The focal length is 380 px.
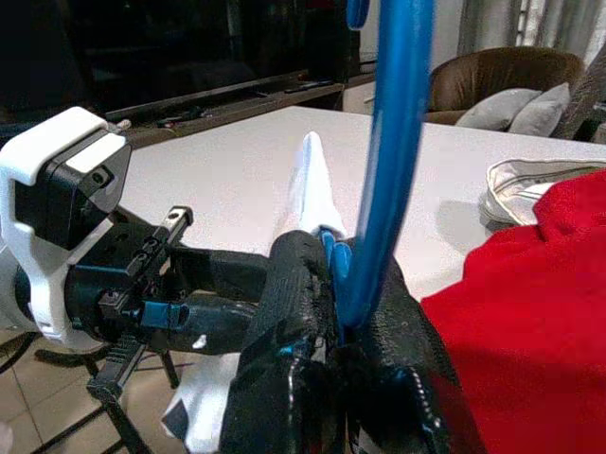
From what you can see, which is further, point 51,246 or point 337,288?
point 51,246

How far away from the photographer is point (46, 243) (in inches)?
6.07

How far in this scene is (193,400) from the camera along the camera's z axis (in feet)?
0.608

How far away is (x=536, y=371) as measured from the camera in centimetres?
19.8

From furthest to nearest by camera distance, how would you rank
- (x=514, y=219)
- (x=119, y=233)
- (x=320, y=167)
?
(x=514, y=219) > (x=119, y=233) > (x=320, y=167)

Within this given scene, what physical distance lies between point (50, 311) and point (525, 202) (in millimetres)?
441

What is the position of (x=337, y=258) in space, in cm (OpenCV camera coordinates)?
(0.7, 0.8, 7.7)

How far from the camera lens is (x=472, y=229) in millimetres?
468

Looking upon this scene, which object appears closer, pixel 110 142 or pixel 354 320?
pixel 354 320

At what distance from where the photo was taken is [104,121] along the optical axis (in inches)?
6.24

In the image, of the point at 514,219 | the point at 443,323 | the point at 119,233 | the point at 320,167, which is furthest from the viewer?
the point at 514,219

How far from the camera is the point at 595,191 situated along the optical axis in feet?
0.979

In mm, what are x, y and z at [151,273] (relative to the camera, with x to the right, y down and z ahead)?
(-69, 24, 174)

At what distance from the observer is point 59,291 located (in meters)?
0.166

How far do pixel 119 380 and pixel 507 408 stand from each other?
0.643 ft

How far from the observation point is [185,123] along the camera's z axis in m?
1.238

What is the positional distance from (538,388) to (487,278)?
70 mm

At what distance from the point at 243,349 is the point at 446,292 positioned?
214 mm

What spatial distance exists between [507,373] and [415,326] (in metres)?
0.181

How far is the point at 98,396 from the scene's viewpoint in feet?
0.503

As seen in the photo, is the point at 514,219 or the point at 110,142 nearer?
the point at 110,142

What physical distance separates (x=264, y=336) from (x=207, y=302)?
10.4cm

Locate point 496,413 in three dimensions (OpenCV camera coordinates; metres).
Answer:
(0.107, 0.106, 0.207)
